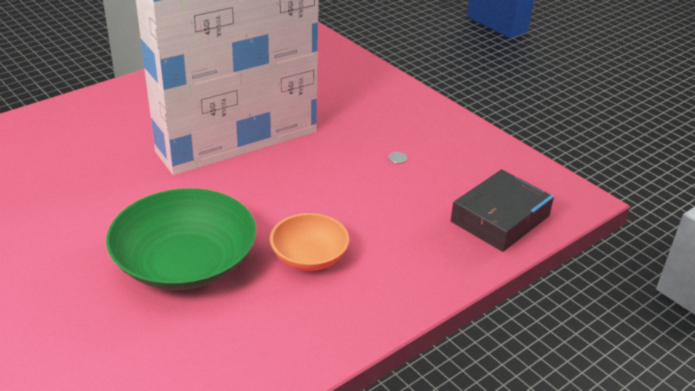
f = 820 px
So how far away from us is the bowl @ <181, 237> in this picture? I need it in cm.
around 86.7 cm
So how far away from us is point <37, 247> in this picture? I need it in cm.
around 85.4 cm
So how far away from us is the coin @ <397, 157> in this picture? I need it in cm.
around 100.4 cm
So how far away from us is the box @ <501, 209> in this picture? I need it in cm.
around 88.4 cm
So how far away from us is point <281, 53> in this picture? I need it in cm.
around 95.0 cm
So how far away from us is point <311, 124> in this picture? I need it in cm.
around 103.4 cm
